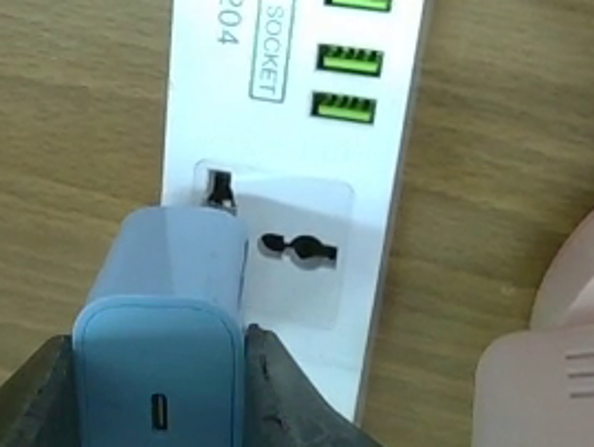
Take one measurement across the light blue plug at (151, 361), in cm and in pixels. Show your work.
Actual span ≈ 2.5 cm
Opposite edges: (75, 360), (242, 364)
Apparent span = sqrt((242 - 75)^2 + (364 - 360)^2) = 167 px
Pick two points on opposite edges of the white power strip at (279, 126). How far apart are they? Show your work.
Actual span ≈ 4.8 cm
Opposite edges: (168, 112), (404, 143)
Apparent span = sqrt((404 - 168)^2 + (143 - 112)^2) = 238 px
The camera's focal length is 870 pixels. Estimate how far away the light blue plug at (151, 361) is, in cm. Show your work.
Depth = focal length * actual span / apparent span = 870 * 2.5 / 167 = 13.0 cm
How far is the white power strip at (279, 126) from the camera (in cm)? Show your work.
Depth = focal length * actual span / apparent span = 870 * 4.8 / 238 = 17.5 cm
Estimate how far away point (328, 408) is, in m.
0.108
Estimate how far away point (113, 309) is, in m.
0.132
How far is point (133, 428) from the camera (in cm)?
10.2
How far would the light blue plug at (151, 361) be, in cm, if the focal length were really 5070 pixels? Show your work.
Depth = focal length * actual span / apparent span = 5070 * 2.5 / 167 = 75.9 cm
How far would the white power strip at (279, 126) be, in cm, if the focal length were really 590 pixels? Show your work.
Depth = focal length * actual span / apparent span = 590 * 4.8 / 238 = 11.9 cm
